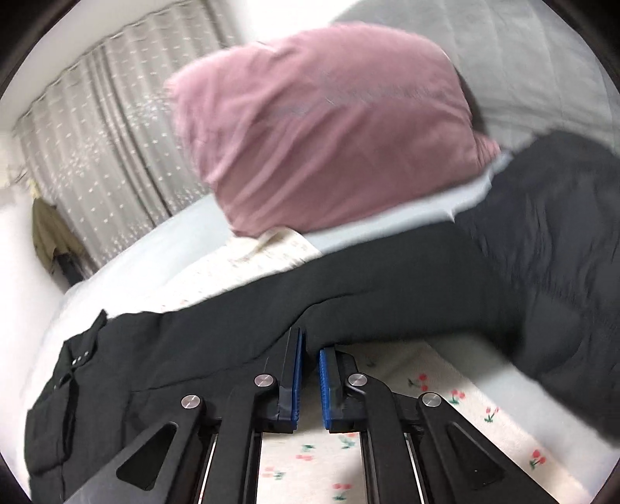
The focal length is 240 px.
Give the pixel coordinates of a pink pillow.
(329, 128)
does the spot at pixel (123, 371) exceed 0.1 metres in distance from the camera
yes
